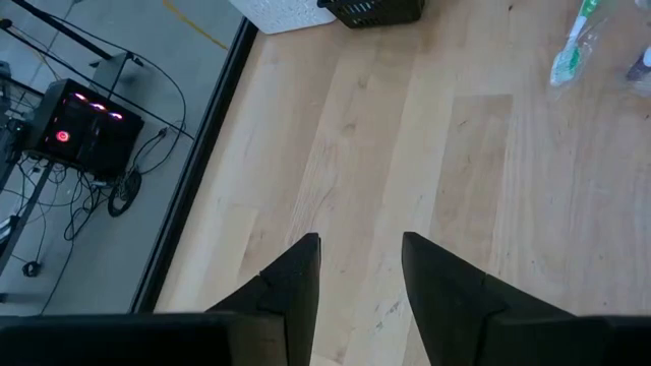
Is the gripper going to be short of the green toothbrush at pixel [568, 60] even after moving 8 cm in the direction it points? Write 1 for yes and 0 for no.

1

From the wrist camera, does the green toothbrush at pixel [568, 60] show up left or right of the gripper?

right

